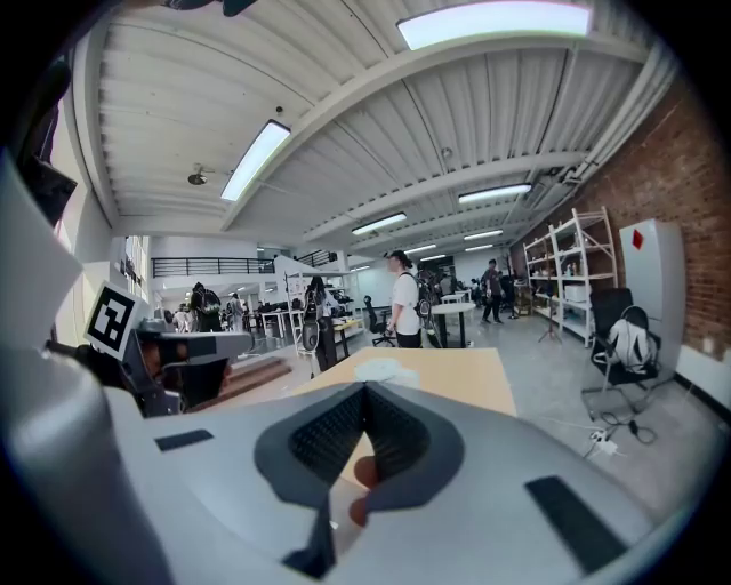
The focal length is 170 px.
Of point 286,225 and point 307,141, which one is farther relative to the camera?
point 286,225

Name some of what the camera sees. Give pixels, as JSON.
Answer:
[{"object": "kettle lid", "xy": [384, 369]}]

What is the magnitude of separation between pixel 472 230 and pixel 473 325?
9.255 ft

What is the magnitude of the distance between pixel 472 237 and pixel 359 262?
3558 mm

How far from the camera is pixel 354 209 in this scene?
3159 mm

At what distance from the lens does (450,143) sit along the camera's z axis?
5.267 ft

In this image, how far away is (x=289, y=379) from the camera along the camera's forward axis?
2.483m

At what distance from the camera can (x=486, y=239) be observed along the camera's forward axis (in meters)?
4.539

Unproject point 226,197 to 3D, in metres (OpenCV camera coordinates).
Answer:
(-1.568, -1.076, 1.456)

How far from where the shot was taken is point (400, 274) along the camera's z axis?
6.195ft

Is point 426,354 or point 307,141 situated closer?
point 426,354

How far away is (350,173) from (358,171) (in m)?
0.112

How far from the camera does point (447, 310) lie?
262.9cm

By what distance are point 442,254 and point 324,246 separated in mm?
3568

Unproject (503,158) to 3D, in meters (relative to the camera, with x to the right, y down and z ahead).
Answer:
(1.996, -1.993, 1.745)

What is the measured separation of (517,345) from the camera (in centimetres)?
223.3

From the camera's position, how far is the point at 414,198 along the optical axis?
260.0 centimetres

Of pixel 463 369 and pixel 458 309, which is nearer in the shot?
pixel 463 369
